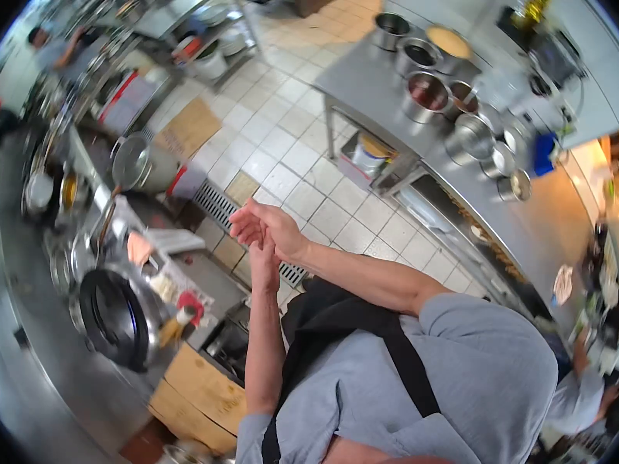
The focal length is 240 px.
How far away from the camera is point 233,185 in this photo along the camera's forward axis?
1560mm

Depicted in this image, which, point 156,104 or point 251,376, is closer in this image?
point 251,376

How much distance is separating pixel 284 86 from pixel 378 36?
40.45 inches

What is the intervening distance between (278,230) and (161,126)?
186.3 centimetres

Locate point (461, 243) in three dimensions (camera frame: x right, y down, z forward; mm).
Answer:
(854, 66, 1144)

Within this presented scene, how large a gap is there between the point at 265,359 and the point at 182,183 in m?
1.54

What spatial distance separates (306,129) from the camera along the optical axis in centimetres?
150.7

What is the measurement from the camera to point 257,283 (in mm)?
472

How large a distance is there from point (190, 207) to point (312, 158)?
3.043 feet

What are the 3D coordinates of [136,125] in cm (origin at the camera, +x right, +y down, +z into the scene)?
(-147.4, -90.8, 147.9)

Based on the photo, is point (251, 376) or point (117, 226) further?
point (117, 226)

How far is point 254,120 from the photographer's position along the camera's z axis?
154.4cm

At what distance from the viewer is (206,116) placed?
157.1 centimetres

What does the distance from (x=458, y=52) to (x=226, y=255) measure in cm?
172.4

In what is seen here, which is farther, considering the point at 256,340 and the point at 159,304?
the point at 159,304

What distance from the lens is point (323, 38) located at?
157.8 cm

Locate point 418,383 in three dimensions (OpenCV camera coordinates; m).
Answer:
(0.104, 0.146, 0.178)

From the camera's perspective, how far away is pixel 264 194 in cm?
153.4

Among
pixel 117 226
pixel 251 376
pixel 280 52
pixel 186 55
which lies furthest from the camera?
pixel 280 52

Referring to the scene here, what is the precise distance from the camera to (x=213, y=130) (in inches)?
61.62

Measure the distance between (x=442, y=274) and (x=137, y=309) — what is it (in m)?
1.83

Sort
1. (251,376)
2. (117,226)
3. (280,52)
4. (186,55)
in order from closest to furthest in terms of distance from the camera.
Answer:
1. (251,376)
2. (117,226)
3. (186,55)
4. (280,52)

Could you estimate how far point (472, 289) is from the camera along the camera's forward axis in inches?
55.96
